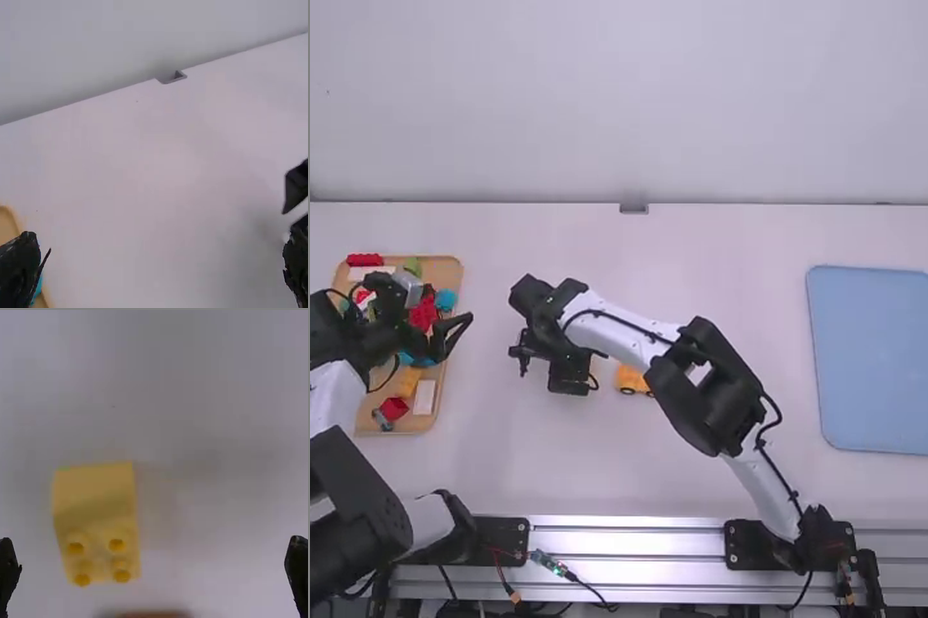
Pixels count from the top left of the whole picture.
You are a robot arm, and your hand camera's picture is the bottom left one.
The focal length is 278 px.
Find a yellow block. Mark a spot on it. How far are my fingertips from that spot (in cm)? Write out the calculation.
Where the fingertips would meet: pixel (151, 553), depth ≈ 9.5 cm
Yellow block: pixel (94, 520), depth ≈ 9.8 cm
Forward = object depth − fingertip depth = 9.8 − 9.5 = 0.3 cm
Right of the fingertips ≈ -2.0 cm
Down from the fingertips ≈ -1.1 cm
Straight-line distance = √(forward² + right² + down²) = √(0.3² + (-2.0)² + (-1.1)²) = 2.3 cm
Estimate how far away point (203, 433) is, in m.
0.112
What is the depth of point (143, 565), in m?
0.138
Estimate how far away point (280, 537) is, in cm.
13.6
